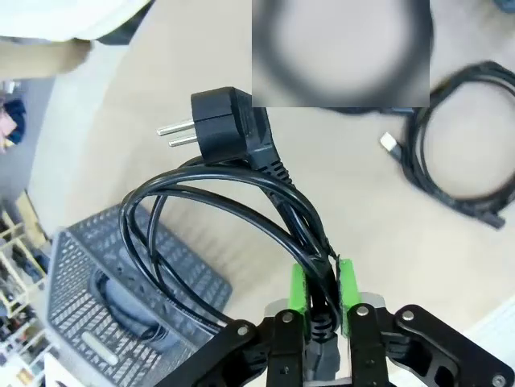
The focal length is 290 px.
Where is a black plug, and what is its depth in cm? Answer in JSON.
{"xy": [233, 131], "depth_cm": 12.2}
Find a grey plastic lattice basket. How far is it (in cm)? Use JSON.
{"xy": [90, 245], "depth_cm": 27.6}
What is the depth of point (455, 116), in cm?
23.8
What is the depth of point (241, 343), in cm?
9.8
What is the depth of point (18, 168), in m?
1.92
